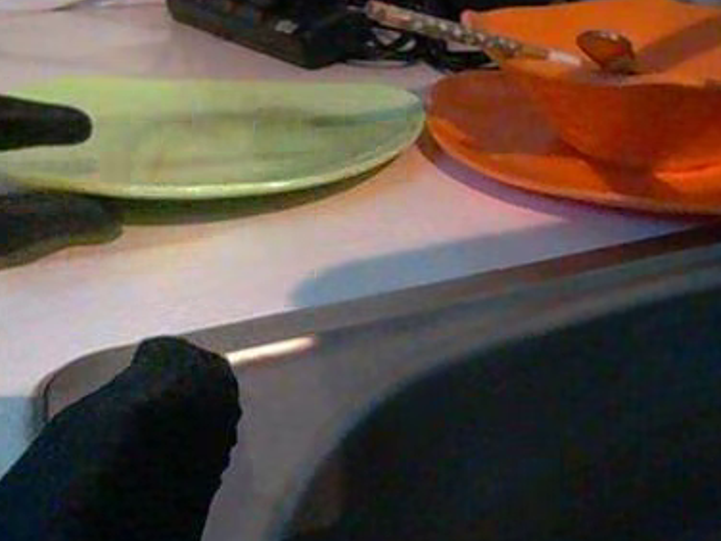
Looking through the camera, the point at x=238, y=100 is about 47.5 cm away.
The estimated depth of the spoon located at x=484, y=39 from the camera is 33.9 cm.
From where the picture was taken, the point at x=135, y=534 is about 7.2 cm away.
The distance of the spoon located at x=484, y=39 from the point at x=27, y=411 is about 23.3 cm.
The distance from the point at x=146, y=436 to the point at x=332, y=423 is 15.1 cm.
